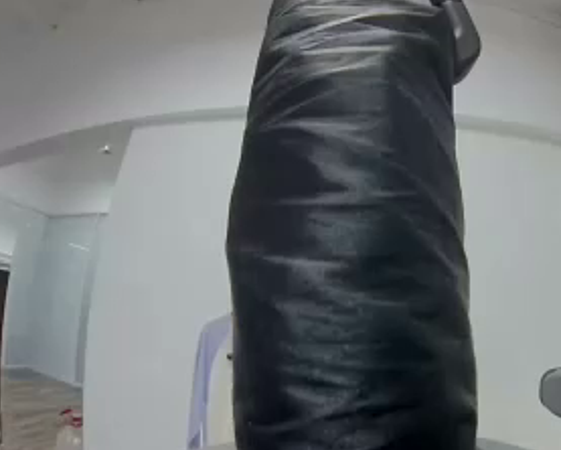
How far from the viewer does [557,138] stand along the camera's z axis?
1.113 m

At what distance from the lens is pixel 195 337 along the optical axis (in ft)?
4.300

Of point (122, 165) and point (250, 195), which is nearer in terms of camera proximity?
point (250, 195)

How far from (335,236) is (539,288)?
4.501ft

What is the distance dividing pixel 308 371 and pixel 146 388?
1.572 m

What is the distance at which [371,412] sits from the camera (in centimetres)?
5.2

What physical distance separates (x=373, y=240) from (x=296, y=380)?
0.034 m

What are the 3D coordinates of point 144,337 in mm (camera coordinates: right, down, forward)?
(-662, 505, 1387)

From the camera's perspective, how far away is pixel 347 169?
69mm

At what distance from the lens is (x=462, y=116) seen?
125.4 centimetres

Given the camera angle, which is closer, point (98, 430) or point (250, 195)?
point (250, 195)

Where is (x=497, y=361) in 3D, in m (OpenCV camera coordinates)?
(0.815, 0.509, 0.891)

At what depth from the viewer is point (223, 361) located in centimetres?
91.4

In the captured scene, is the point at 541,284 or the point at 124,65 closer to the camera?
the point at 541,284

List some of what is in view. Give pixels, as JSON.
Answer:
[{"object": "loop handle", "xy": [456, 21]}]

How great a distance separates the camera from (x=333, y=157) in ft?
0.230

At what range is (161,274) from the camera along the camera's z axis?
1.467 metres

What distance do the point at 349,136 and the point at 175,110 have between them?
187.0 centimetres
